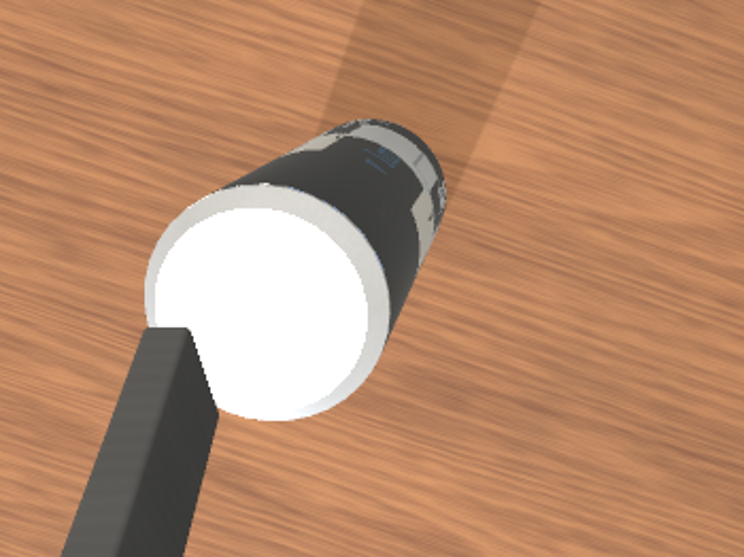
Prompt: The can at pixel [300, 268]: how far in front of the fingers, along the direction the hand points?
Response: 57 millimeters

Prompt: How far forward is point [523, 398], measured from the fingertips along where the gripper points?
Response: 130 millimeters

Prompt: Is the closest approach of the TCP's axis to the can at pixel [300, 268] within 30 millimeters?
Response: no

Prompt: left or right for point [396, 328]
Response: left

